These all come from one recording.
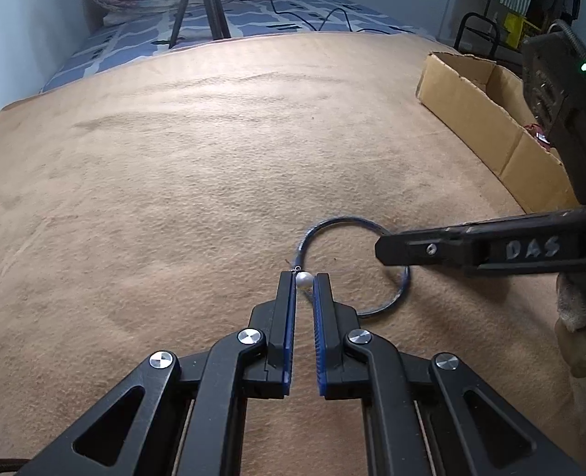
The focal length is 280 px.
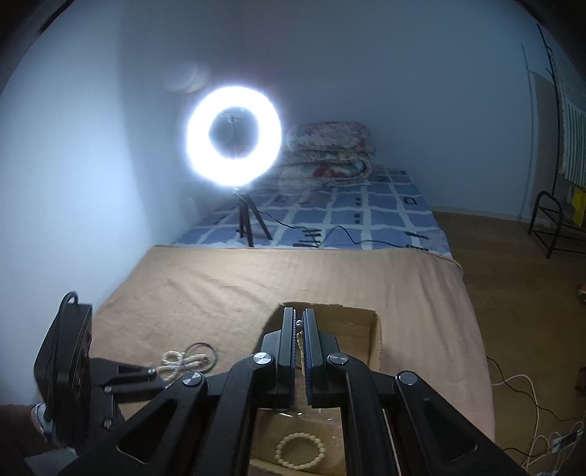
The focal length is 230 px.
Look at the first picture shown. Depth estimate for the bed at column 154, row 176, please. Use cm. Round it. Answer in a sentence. The picture puts the bed at column 154, row 176 at a depth of 20 centimetres.
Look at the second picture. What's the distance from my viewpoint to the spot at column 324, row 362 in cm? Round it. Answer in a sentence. The spot at column 324, row 362 has a depth from the camera of 8 centimetres.
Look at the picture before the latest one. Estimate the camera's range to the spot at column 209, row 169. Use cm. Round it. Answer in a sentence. The spot at column 209, row 169 sits 21 centimetres from the camera.
